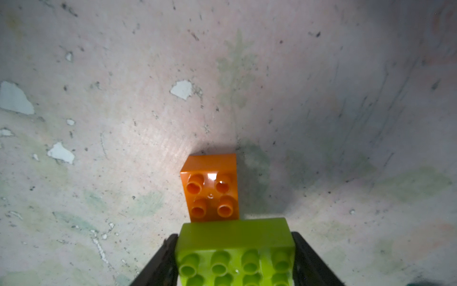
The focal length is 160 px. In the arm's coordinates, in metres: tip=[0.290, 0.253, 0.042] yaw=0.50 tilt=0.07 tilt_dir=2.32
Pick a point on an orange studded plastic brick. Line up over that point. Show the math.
Orange studded plastic brick: at (210, 191)
Spot straight below the gripper: (231, 238)
Error right in the image ≈ -0.012 m
Error up in the image ≈ 0.030 m
Image right, in the arm's axes = (cos(yaw), sin(yaw)) = (cos(0.50), sin(0.50)) = (0.878, 0.479)
Image up, in the arm's axes = (-sin(yaw), cos(yaw)) = (-0.479, 0.878)
Move = error right × image right + error up × image up = -0.012 × (0.878, 0.479) + 0.030 × (-0.479, 0.878) = (-0.025, 0.021) m
Goal = tip + move = (0.290, 0.253) + (-0.025, 0.021) = (0.265, 0.274) m
Distance to move = √((-0.025)² + 0.021²) = 0.033 m
Lined up before moving (within 0.02 m)? 0.033 ≥ 0.02, so no
